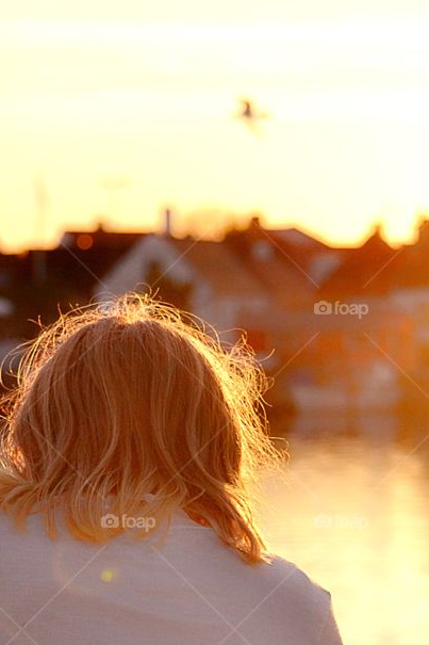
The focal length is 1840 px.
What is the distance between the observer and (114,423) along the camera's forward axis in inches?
92.6

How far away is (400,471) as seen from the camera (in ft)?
247

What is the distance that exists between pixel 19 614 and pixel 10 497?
15cm

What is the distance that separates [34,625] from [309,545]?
42821 millimetres

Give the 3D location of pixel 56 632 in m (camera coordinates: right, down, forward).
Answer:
(-0.19, 0.38, 2.22)

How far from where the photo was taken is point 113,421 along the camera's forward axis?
7.72ft

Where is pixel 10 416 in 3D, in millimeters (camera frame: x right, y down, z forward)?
(-285, 131, 2570)

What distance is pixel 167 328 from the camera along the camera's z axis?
7.95ft

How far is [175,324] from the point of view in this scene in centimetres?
250

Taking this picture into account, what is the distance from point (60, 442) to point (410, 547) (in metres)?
42.6

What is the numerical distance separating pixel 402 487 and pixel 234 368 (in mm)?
63405

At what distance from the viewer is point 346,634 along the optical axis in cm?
2777

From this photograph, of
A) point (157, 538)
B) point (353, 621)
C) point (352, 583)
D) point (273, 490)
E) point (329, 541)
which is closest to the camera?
point (157, 538)

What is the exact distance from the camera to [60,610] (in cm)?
223

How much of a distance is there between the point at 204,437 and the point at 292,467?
67.9m

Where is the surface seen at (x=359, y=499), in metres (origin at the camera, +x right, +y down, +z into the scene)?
(4.54, 5.54, 57.34)

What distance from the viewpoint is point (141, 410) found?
236cm

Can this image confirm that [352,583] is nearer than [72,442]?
No

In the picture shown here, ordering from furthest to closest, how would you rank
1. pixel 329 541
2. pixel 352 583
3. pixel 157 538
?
pixel 329 541, pixel 352 583, pixel 157 538

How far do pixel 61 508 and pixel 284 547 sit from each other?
40.1 meters

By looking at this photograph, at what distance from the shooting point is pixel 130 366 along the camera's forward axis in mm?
2383

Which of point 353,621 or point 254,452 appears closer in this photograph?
point 254,452

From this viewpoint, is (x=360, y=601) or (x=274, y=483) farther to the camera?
(x=274, y=483)
